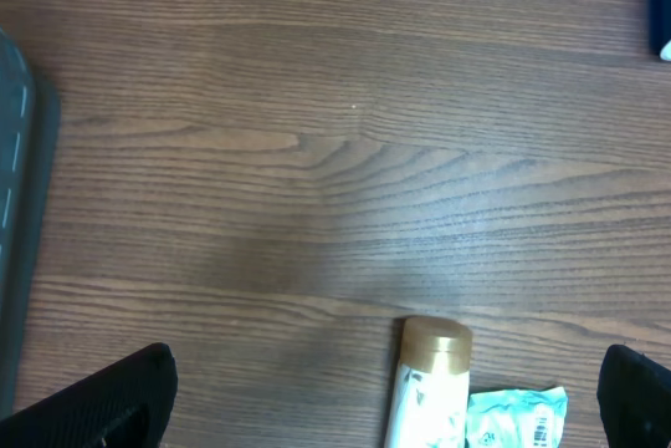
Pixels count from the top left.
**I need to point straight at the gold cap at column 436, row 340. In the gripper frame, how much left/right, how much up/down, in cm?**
Go 3.6 cm right and 10.9 cm down.

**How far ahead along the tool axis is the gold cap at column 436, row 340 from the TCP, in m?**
Roughly 0.131 m.

